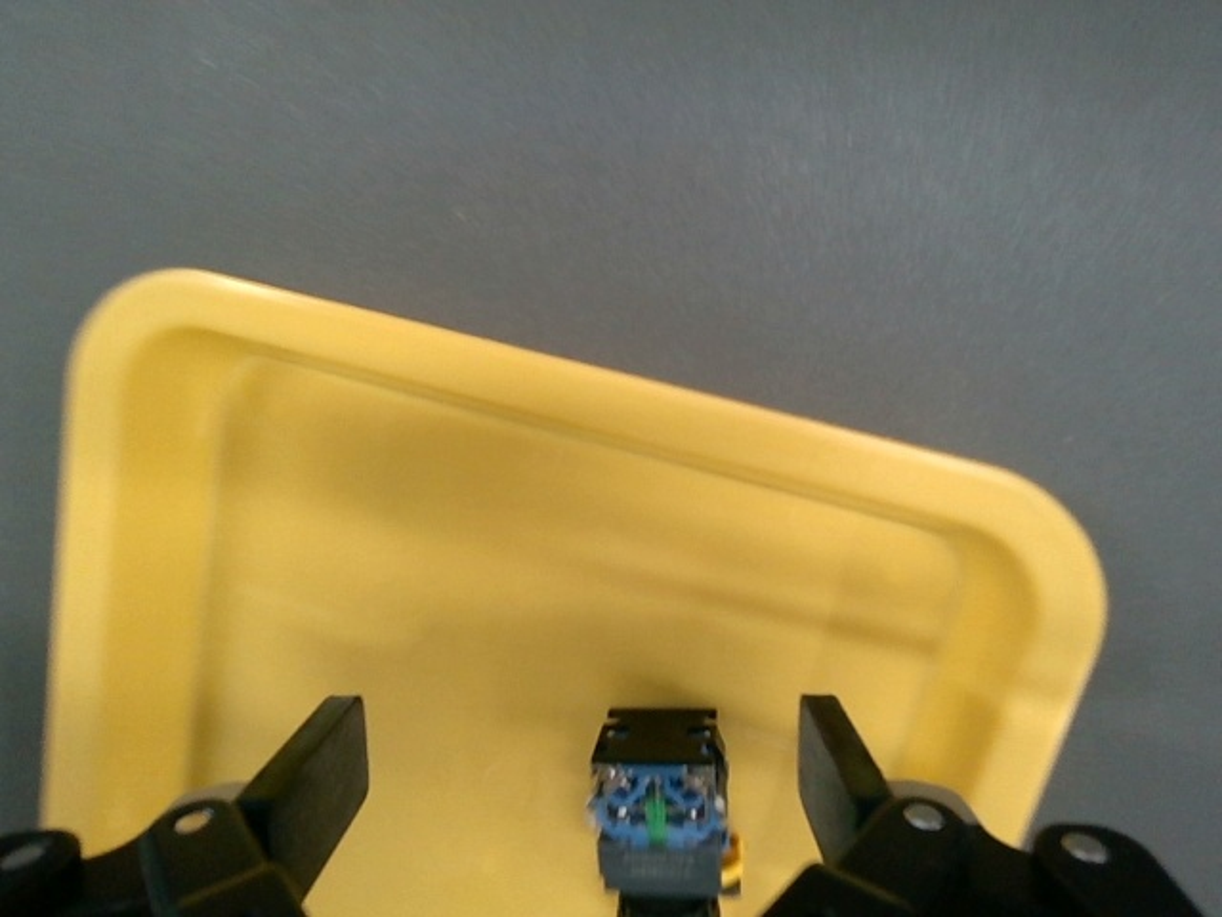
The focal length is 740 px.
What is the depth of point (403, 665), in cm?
22.9
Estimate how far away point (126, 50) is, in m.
0.208
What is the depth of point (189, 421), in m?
0.212
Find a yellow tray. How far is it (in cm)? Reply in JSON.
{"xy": [503, 543], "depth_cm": 21.6}
